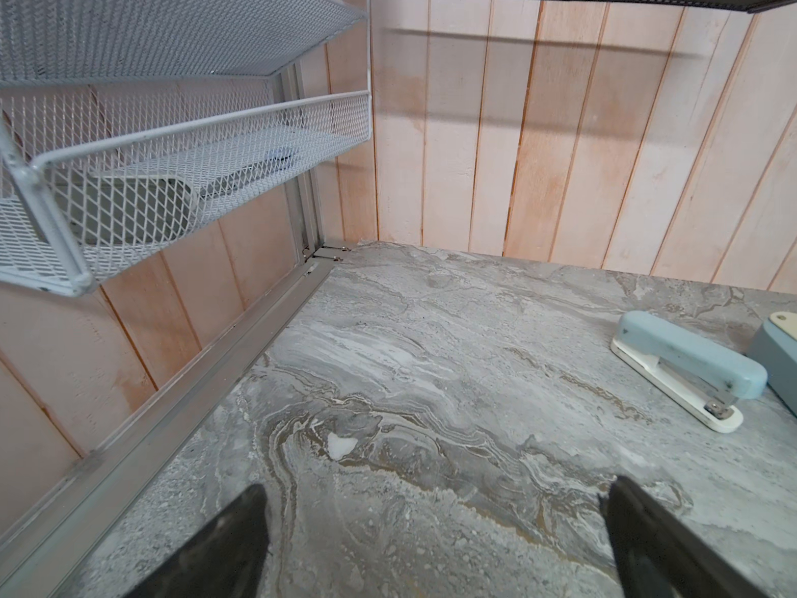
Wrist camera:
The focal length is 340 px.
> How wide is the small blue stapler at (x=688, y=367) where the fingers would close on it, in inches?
about 2.0 in
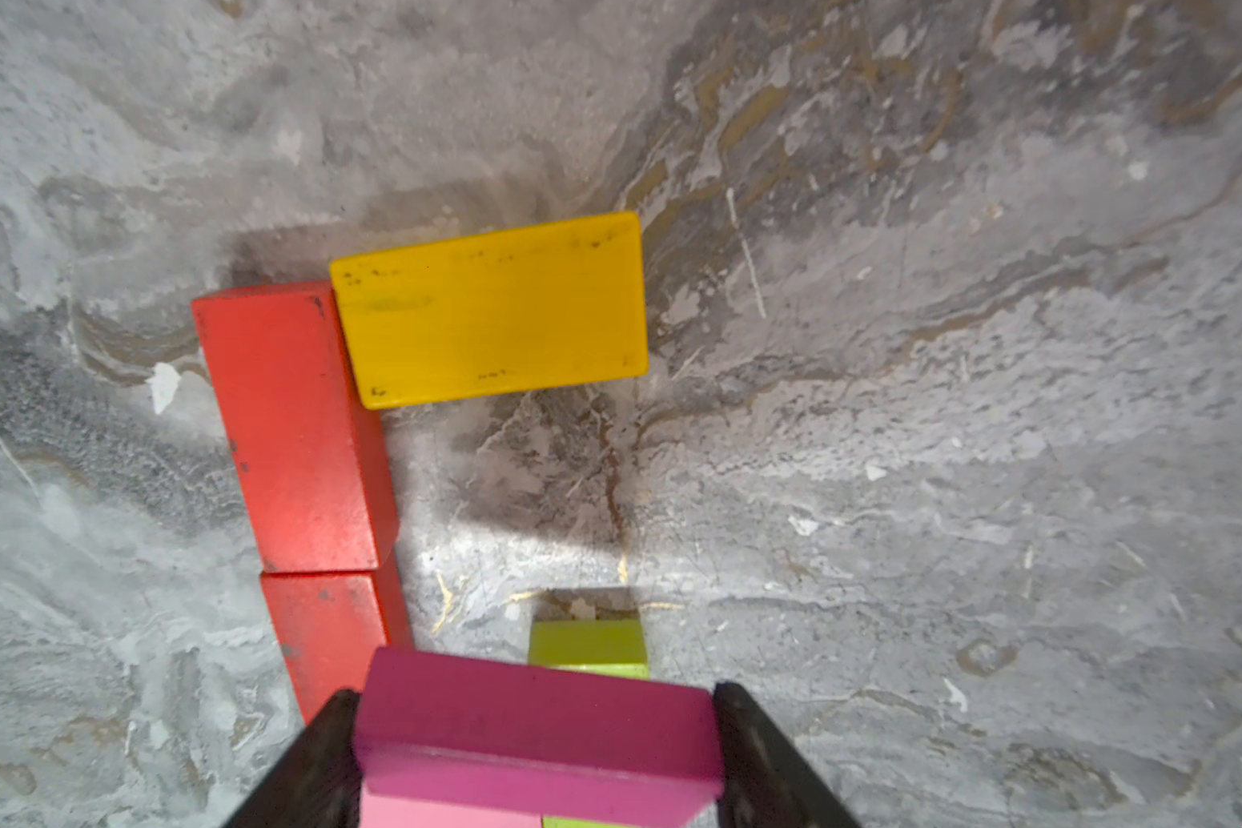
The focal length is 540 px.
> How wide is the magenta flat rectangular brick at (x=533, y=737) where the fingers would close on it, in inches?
about 0.9 in
